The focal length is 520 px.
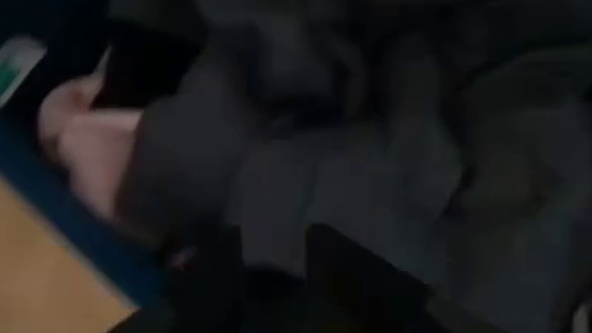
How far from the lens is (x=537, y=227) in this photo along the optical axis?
23.0 cm

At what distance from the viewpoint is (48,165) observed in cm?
26.7

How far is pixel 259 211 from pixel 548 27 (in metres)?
0.178

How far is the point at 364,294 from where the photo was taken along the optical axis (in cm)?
7.4

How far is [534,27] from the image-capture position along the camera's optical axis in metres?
0.276

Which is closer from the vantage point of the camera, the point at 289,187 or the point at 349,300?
the point at 349,300

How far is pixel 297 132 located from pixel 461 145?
79 mm

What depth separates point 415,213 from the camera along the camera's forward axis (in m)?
0.233

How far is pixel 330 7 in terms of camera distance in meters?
0.248

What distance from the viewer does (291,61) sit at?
24.4cm

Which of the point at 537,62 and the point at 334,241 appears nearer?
the point at 334,241

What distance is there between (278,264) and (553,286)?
4.29 inches

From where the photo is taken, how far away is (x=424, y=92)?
269 millimetres

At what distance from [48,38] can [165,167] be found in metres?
0.122

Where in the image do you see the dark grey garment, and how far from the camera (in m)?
[380,103], 0.269 m

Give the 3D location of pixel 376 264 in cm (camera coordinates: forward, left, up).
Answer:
(8.7, -1.3, -1.6)

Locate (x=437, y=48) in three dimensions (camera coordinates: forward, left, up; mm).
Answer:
(278, -72, 61)

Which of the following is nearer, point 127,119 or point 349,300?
point 349,300
